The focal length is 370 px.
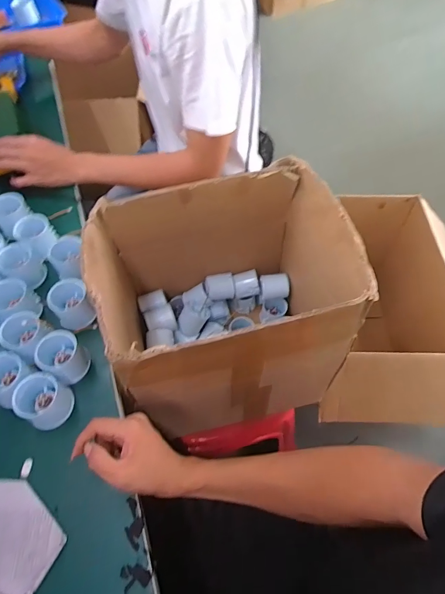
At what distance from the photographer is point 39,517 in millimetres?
424

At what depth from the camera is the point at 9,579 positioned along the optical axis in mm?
395

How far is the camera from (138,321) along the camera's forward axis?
2.409 ft

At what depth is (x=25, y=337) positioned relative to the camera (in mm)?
511

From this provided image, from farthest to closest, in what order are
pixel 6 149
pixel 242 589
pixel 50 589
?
1. pixel 6 149
2. pixel 242 589
3. pixel 50 589

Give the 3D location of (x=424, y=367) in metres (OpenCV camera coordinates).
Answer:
(0.456, 0.159, 0.839)

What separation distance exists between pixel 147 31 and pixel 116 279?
1.288ft

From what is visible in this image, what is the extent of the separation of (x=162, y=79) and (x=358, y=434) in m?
1.08

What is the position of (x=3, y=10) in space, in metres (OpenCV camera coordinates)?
(-0.621, -0.810, 1.051)

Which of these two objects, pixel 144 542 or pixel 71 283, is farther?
pixel 71 283

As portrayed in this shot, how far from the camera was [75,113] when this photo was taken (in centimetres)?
135.6

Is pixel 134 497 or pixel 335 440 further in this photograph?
pixel 335 440

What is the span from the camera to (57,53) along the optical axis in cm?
88.7

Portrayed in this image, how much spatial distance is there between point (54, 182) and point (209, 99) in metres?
0.32

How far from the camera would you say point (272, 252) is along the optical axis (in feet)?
2.52

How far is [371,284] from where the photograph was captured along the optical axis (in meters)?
0.45

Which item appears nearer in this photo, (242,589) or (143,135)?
(242,589)

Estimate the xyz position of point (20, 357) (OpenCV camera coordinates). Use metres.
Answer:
(-0.257, 0.076, 0.472)

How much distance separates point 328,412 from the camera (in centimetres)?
87.8

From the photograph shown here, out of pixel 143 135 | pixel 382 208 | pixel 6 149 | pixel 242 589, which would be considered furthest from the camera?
pixel 143 135

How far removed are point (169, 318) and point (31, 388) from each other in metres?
0.31

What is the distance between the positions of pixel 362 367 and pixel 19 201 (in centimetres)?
77.7

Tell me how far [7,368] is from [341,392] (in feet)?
2.25
